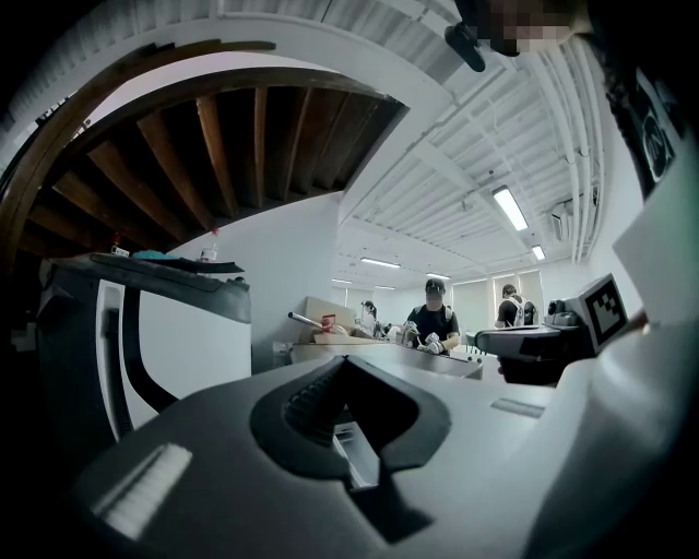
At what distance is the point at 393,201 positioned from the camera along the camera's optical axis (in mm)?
2404

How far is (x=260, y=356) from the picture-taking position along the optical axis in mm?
1458

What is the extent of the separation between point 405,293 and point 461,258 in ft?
7.623

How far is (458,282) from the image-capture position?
5572 mm

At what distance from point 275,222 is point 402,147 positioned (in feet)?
4.752

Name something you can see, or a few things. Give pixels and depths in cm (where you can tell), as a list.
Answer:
- wooden staircase (217,152): 69.9 cm
- white ribbed ceiling (481,131)

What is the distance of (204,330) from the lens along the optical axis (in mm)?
287

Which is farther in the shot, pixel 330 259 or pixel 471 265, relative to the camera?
pixel 471 265

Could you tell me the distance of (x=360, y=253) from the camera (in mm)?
4508

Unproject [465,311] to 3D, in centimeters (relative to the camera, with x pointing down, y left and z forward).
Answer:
(124.3, -434.6, 522.1)

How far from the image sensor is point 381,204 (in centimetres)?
252.0

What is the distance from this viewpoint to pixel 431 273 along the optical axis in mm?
5349

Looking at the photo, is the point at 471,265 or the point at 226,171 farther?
the point at 471,265

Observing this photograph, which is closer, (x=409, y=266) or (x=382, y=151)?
(x=382, y=151)

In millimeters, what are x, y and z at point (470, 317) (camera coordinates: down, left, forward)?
(1421, -4435, 5061)

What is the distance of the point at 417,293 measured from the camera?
583.4 cm

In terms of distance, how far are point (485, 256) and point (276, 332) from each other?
5.742 metres

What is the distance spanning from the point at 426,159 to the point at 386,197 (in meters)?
1.036
